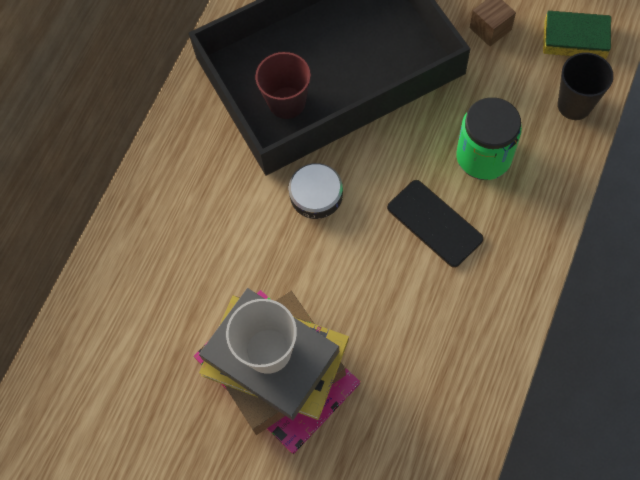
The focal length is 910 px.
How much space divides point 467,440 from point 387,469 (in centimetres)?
12.2

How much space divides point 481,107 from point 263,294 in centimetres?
43.3

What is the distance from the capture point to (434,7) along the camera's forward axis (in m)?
1.493

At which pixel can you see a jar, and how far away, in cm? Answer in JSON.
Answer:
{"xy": [488, 138], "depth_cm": 135.0}

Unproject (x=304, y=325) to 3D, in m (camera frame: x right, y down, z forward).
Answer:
(-0.021, 0.118, 1.261)

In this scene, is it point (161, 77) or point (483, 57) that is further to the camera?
point (161, 77)

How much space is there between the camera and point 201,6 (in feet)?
7.096

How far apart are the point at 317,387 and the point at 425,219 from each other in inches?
13.15

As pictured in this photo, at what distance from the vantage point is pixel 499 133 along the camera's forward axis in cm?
135.2

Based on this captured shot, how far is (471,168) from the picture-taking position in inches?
56.18

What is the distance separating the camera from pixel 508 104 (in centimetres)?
136.9

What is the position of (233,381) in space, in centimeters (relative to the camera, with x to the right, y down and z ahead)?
(-12.0, 19.7, 126.7)

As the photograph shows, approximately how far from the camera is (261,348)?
124.7cm

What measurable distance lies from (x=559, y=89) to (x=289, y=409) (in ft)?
2.210

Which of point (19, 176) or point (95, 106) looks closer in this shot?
point (19, 176)

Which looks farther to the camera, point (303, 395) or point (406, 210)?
point (406, 210)

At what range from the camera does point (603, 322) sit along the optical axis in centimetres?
205.2

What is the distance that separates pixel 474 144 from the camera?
1366mm
